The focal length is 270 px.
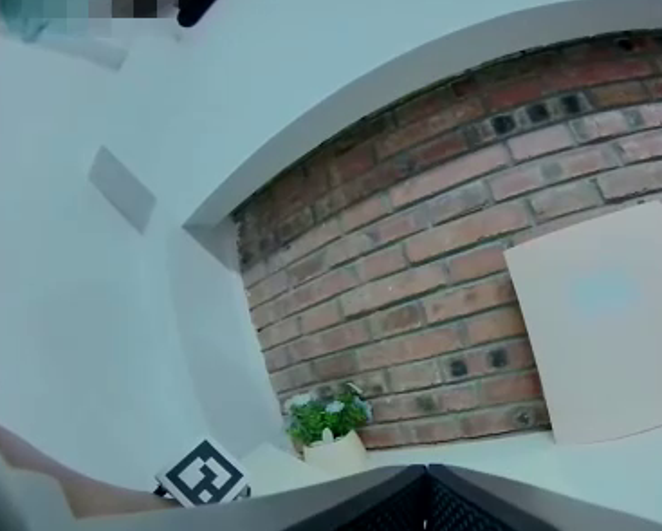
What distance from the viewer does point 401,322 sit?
0.504 m

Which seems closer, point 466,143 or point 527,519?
point 527,519

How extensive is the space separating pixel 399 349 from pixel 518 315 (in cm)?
23.5

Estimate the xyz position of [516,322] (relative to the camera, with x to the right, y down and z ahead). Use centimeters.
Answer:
(29.9, 8.4, 37.1)

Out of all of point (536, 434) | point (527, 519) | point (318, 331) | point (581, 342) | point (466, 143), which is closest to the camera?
point (527, 519)

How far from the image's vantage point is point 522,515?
4.0cm

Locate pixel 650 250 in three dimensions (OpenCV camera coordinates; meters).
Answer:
(0.385, -0.050, 0.198)

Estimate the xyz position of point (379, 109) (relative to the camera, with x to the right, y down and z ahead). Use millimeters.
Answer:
(84, -338, 577)

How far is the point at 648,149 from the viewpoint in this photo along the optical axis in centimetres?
25.9

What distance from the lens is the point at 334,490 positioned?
0.237 feet

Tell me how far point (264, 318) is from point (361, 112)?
0.530 m

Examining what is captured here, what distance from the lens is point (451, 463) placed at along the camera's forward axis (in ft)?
1.138

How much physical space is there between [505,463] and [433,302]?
30.4 centimetres

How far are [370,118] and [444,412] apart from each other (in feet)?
2.065

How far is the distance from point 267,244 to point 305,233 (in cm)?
13.1

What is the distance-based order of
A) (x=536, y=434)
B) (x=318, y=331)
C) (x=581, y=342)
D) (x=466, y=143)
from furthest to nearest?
(x=318, y=331) → (x=466, y=143) → (x=536, y=434) → (x=581, y=342)

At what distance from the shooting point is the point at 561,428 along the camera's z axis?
0.250 metres

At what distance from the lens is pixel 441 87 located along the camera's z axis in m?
0.500

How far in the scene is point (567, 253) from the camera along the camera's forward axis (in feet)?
0.901

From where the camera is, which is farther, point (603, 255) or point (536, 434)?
point (536, 434)

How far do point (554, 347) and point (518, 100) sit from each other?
1.471ft

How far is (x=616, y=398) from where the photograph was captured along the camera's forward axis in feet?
0.668

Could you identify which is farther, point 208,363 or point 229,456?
point 208,363
